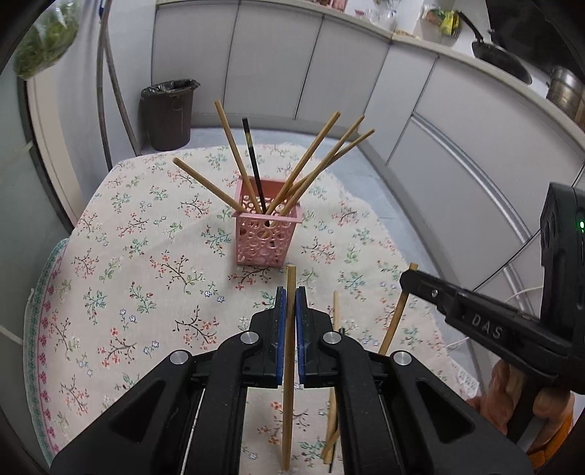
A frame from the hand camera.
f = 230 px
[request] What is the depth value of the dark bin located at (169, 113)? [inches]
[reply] About 29.2 in.
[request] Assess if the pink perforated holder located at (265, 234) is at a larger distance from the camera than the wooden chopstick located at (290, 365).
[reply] Yes.
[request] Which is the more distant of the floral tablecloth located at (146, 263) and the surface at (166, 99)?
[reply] The surface at (166, 99).
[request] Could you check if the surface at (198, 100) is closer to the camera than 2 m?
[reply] Yes.
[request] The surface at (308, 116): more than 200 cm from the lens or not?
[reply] No.
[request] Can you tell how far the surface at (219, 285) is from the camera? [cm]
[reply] About 28.4 cm.
